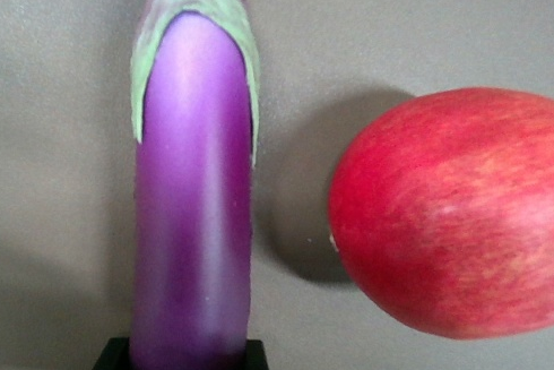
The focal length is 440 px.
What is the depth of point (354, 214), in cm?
12.7
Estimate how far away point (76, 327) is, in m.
0.160
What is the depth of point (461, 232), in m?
0.106
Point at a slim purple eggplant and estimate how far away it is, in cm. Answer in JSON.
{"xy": [195, 74], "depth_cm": 11.2}
